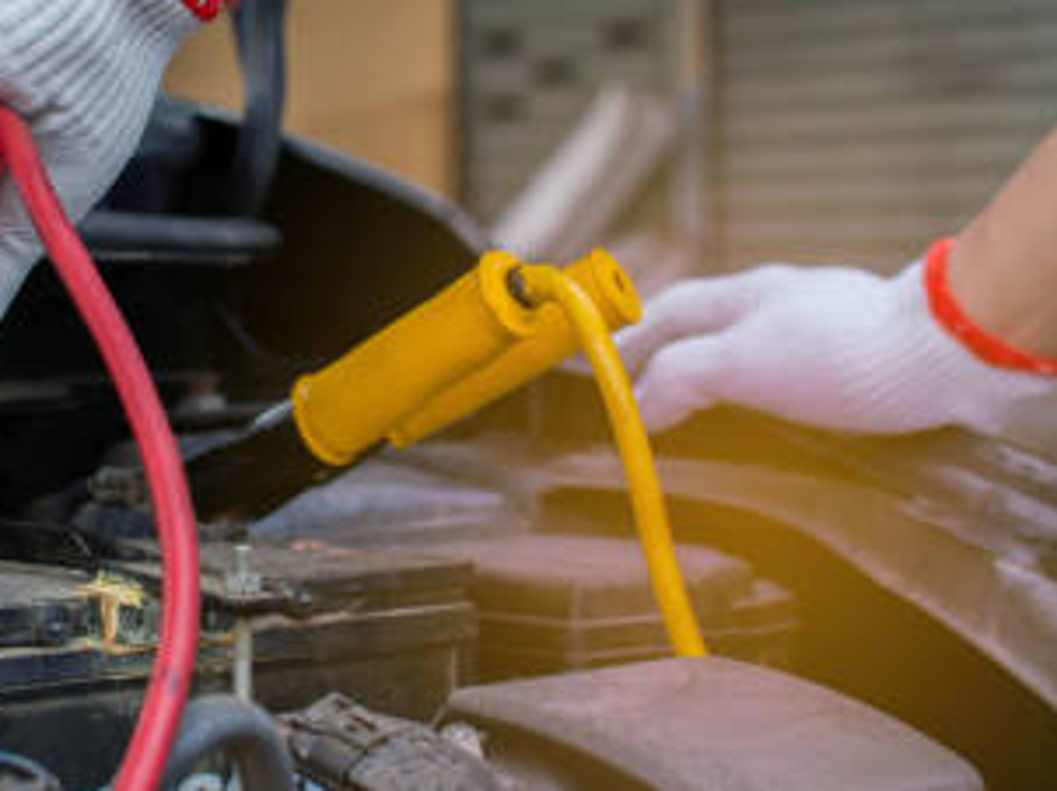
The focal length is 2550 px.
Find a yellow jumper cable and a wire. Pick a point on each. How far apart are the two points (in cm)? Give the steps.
Yellow jumper cable: pixel (453, 390), depth ≈ 80.5 cm
Wire: pixel (635, 467), depth ≈ 81.5 cm
Difference across the image ≈ 6.4 cm
Depth difference = 81.5 - 80.5 = 1.0 cm
Straight-line distance = √(difference across the image² + depth difference²) = √(6.4² + 1.0²) = 6.5 cm
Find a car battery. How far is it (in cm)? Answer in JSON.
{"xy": [19, 652], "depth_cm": 69.3}
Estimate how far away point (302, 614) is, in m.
0.744
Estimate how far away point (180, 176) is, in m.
0.978
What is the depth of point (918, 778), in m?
0.675
